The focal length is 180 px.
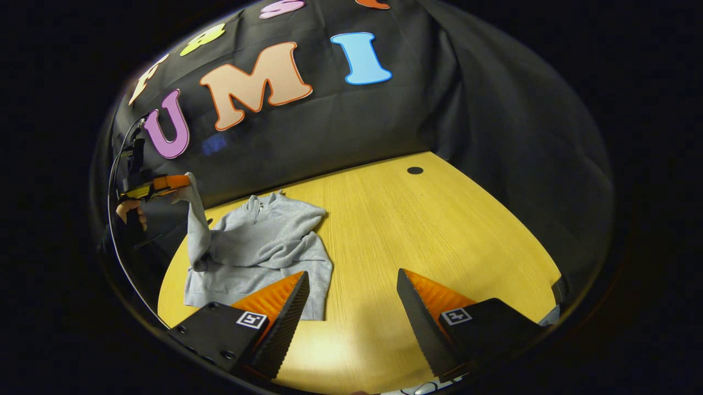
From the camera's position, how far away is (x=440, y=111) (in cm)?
58.9

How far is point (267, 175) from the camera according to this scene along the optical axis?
639mm

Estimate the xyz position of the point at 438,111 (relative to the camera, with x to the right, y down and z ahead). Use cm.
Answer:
(35.9, -43.2, 58.3)

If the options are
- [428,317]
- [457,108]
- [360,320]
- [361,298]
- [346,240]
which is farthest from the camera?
[457,108]

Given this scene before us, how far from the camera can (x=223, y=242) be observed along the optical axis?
1.407 ft

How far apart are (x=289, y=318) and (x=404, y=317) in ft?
0.728

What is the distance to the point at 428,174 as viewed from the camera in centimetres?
54.0

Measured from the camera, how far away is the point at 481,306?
6.1 cm

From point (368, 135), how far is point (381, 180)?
206 mm

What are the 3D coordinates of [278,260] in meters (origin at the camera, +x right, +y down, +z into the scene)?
(-0.158, 0.141, 0.333)

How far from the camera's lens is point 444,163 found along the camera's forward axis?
1.904 ft

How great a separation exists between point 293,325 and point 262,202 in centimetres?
60.9

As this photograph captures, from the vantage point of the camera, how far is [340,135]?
1.954 feet

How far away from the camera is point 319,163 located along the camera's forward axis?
64.9 centimetres

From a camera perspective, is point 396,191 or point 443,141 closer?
point 396,191

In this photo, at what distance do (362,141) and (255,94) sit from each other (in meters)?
0.455

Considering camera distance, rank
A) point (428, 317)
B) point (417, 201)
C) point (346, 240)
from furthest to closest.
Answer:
point (417, 201) > point (346, 240) > point (428, 317)

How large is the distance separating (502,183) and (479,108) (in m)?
0.403

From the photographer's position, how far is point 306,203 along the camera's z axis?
51.0 cm

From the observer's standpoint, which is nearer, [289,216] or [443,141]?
[289,216]

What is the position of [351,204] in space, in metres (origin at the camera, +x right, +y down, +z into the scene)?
(-0.003, 0.008, 0.500)

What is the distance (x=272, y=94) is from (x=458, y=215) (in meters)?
0.708

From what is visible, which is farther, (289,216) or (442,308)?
(289,216)
